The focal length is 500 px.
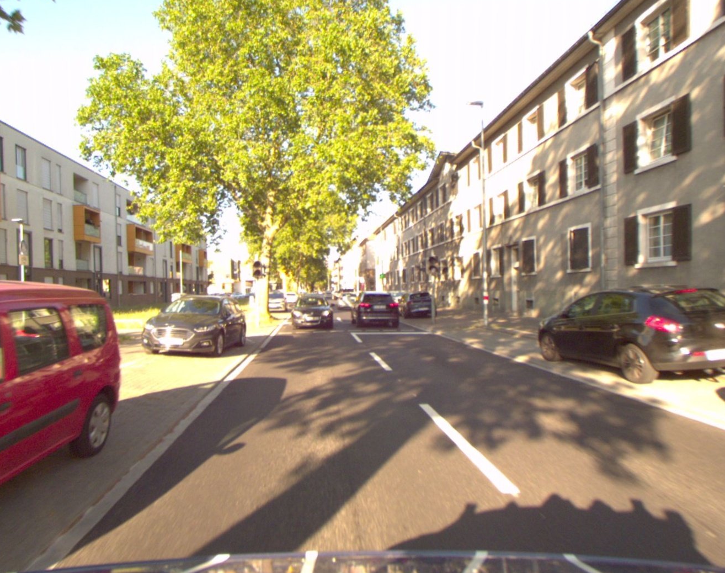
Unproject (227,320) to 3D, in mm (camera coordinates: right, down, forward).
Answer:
(-3544, 884, 12524)

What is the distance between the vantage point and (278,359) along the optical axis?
12683 millimetres

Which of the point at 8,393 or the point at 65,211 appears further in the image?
the point at 65,211

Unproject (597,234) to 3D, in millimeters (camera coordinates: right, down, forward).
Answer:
(7961, -1749, 18383)

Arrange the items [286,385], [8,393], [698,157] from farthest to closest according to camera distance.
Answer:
[698,157] → [286,385] → [8,393]

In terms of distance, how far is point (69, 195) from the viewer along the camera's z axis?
3866 cm

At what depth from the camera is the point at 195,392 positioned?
8250 millimetres

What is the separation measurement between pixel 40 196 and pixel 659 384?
3909 centimetres

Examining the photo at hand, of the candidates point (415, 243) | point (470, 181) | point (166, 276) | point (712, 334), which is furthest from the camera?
point (166, 276)

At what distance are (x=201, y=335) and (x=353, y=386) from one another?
14.5ft

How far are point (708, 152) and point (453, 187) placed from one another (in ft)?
72.7

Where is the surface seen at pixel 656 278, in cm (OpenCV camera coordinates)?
(820, -19, 1523)

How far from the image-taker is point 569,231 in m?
20.3

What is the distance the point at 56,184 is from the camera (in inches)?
1446

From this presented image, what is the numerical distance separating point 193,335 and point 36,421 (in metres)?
7.79

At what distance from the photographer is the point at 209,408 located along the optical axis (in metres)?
7.31

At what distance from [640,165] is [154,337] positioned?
14.5 meters

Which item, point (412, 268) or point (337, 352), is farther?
point (412, 268)

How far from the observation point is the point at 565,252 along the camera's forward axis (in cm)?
2063

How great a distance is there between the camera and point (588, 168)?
1876cm

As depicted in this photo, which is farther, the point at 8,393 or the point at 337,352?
the point at 337,352

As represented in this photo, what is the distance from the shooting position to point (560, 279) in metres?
21.1

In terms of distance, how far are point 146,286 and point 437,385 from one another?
184ft
